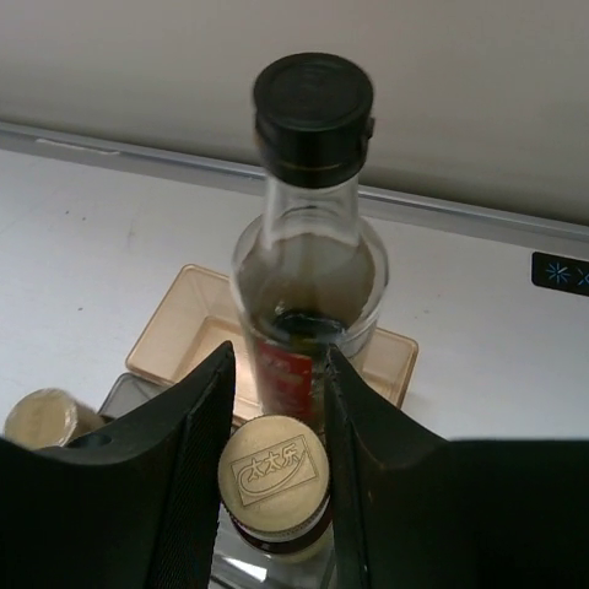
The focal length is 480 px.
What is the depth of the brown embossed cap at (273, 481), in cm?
11.1
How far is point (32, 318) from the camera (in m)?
0.376
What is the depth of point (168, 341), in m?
0.324
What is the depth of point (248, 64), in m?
0.382
